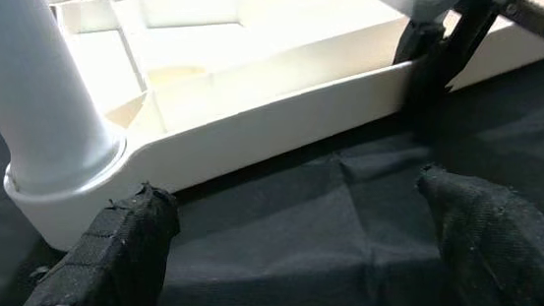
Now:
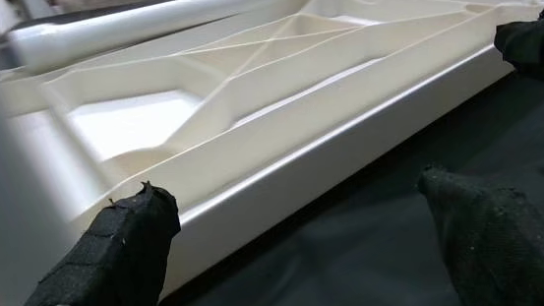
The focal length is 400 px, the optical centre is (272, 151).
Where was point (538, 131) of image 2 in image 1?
out of view
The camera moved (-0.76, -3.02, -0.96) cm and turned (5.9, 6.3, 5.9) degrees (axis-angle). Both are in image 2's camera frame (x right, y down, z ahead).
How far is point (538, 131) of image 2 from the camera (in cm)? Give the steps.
In image 1: out of view, so can't triangulate
Depth ~ 26.0 cm
